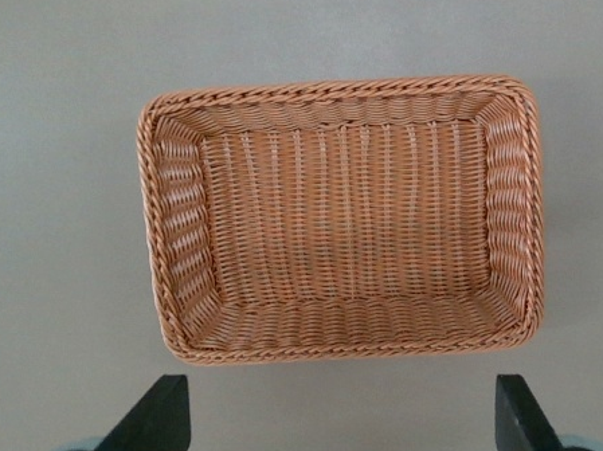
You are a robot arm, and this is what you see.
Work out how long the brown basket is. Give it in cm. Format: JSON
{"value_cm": 33.8}
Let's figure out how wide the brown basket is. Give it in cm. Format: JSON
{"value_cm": 24.0}
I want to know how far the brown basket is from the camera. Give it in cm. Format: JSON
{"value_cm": 50.9}
